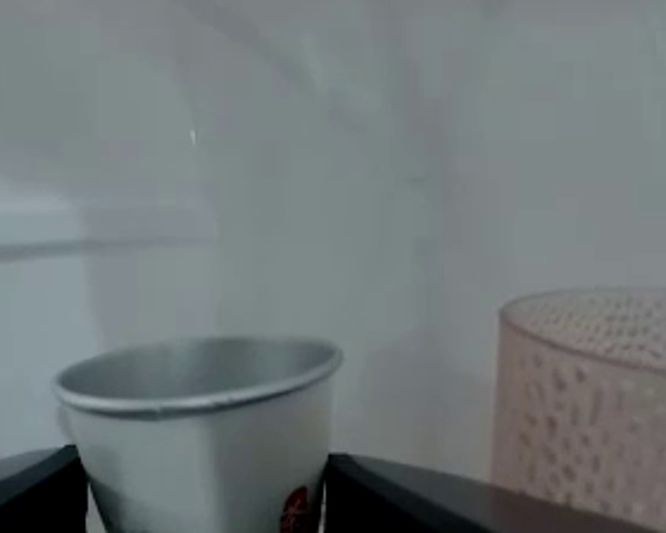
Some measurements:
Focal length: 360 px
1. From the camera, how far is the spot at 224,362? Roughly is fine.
It's about 0.10 m away.
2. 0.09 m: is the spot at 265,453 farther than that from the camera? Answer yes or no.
No
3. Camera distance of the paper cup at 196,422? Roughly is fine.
Somewhere near 0.05 m.
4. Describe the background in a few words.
A plain, pale grey-white, slightly glossy surface
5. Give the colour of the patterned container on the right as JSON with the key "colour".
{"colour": "pink"}
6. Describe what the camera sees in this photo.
A pale paper cup with a rolled rim and a small red mark sits between the dark jaws of a gripper. To its right is a translucent pinkish, cup-like container with a dimpled or spotted pattern. Behind them is a plain, pale, slightly glossy surface.
